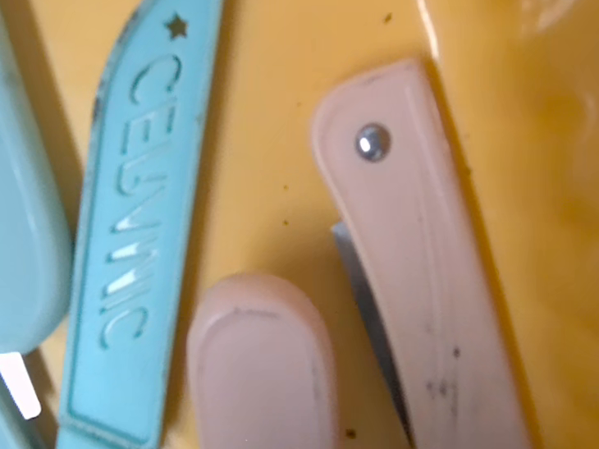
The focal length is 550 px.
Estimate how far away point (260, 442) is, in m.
0.08
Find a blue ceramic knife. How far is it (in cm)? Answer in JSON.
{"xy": [153, 98], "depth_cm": 9.5}
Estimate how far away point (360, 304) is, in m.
0.10
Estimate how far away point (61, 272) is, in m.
0.10
